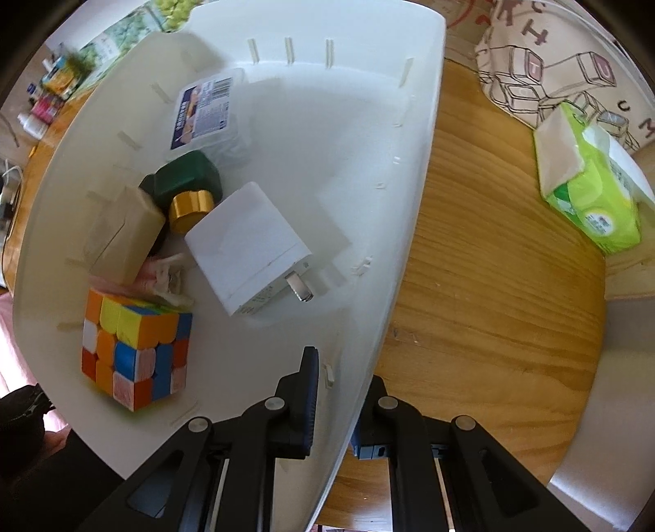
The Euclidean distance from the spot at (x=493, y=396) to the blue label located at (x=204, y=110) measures 38 cm.
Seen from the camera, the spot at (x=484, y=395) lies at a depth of 19 cm.
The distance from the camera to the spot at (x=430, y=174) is 21 cm.
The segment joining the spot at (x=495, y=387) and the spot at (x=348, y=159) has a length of 24 cm.
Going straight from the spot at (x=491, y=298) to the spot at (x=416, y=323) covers 8 cm.
